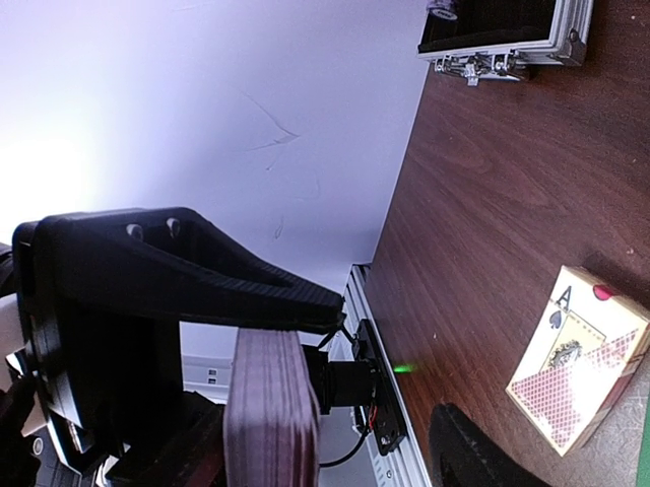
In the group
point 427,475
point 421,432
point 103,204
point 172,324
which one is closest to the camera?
point 172,324

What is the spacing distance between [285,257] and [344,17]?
0.378 m

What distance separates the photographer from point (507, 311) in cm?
23.1

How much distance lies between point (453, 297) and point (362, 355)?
0.221 meters

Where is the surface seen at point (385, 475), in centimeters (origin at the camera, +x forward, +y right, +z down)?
(36.2, 6.9, 29.5)

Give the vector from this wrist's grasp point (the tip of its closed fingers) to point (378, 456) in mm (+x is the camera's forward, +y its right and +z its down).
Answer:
(299, 62, 229)

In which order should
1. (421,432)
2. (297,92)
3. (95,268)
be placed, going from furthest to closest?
(297,92), (421,432), (95,268)

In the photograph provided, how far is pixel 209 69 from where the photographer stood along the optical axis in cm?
40.1

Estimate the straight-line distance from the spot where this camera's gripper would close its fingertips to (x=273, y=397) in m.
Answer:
0.047

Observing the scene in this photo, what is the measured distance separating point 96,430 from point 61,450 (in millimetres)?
19

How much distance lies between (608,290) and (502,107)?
0.593 feet

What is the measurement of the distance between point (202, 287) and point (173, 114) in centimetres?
43.5

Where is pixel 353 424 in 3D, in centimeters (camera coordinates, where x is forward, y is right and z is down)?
(48.6, 3.7, 28.6)

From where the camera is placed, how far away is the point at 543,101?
203 mm

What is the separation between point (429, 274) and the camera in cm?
35.3

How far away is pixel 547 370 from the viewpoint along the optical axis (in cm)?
16.2

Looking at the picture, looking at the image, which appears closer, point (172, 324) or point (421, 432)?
point (172, 324)

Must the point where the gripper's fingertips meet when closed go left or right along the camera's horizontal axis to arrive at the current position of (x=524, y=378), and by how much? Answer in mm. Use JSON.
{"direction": "right", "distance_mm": 119}

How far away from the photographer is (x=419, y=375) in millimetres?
343

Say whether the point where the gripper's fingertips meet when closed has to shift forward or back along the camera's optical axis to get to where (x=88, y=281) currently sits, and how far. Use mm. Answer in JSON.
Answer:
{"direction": "back", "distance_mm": 18}

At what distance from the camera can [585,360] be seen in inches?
5.42

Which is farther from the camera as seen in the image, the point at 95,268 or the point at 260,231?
the point at 260,231

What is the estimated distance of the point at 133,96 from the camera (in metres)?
0.401

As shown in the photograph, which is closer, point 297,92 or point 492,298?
point 492,298

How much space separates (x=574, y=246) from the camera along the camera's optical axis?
0.176 meters

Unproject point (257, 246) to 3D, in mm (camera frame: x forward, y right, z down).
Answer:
(550, -118, 8)
